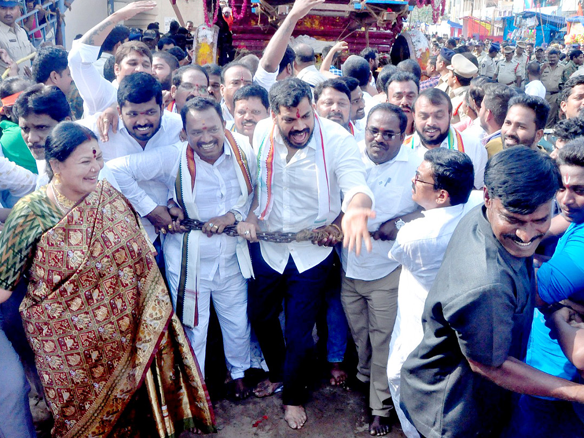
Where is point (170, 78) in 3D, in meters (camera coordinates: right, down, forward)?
(-1.14, -1.32, 4.67)

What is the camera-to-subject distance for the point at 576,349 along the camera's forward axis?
1.66 m

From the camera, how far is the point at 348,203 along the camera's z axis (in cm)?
261

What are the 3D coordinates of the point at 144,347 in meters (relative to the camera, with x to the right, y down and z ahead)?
(-0.74, 0.65, 2.48)

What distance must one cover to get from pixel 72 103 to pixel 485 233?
389cm

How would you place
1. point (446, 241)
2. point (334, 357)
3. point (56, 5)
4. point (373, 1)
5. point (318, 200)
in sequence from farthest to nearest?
point (56, 5) > point (373, 1) > point (334, 357) > point (318, 200) > point (446, 241)

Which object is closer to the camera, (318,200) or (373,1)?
(318,200)

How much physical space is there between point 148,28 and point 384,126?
1049cm

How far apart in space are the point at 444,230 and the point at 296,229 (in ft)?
3.27

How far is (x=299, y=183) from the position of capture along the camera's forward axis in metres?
2.88

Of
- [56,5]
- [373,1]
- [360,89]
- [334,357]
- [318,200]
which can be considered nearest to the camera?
[318,200]

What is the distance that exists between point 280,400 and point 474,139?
2.16m

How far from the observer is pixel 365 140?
118 inches

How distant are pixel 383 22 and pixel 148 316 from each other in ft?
25.6

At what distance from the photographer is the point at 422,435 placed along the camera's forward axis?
2.02 metres

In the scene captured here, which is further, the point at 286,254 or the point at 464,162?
the point at 286,254

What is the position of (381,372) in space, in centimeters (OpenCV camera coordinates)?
(54, 92, 292)

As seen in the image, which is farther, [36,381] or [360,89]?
[360,89]

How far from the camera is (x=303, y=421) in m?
3.00

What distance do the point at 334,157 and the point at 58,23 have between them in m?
10.9

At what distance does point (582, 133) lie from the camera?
2.73 meters

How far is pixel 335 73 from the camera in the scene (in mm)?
5854

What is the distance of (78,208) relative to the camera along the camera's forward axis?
89.0 inches
